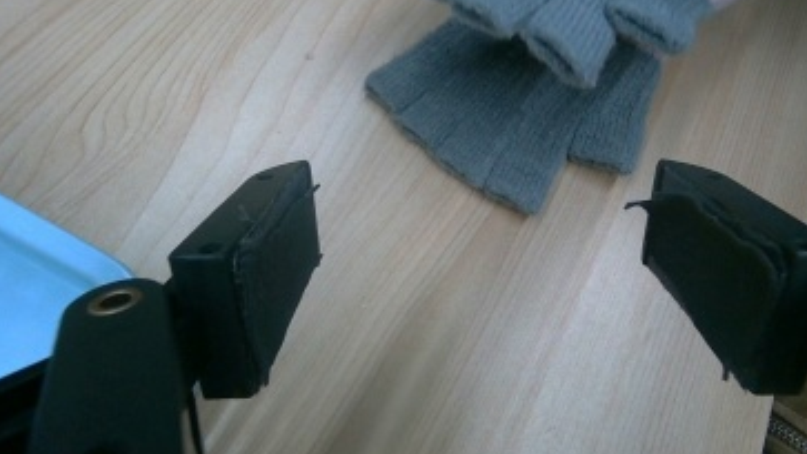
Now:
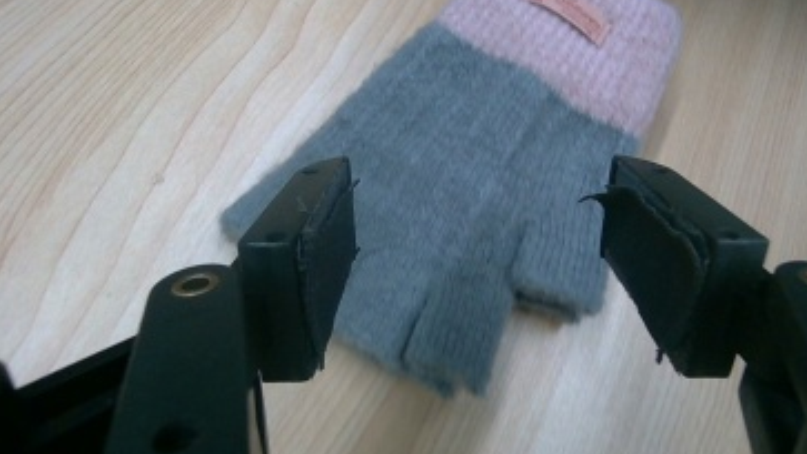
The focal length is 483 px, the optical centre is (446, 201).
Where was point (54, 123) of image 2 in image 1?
[228, 12]
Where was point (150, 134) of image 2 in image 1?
[300, 25]
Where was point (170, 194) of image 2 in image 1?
[319, 67]
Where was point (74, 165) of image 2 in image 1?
[245, 42]
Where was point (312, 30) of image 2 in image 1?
out of view
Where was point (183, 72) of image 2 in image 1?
out of view
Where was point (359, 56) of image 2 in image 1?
out of view
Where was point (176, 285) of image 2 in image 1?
on the gripper
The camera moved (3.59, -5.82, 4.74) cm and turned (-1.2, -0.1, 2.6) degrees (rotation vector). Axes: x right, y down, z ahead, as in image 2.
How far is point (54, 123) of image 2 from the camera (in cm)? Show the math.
Same point in image 1: (228, 12)
Lens distortion: small
Corrected for the turn = (228, 12) rotated by (1.2, 0.1, -2.6) degrees = (219, 11)
Shift in x = 219 - 54 = 165 px
Pixels from centre = 219 - 446 = -227 px
Depth = (focal length * move right - pixels from centre * move ahead) / shift = (483 * 3.59 - (-227) * 4.74) / 165 = (1733.97 - (-1075.98)) / 165 = 2809.95 / 165 = 17.0 cm
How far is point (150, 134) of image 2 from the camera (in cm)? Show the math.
Same point in image 1: (300, 25)
Lens distortion: small
Corrected for the turn = (300, 25) rotated by (1.2, 0.1, -2.6) degrees = (292, 20)
Shift in x = 292 - 150 = 142 px
Pixels from centre = 292 - 446 = -154 px
Depth = (focal length * move right - pixels from centre * move ahead) / shift = (483 * 3.59 - (-154) * 4.74) / 142 = (1733.97 - (-729.96)) / 142 = 2463.93 / 142 = 17.4 cm
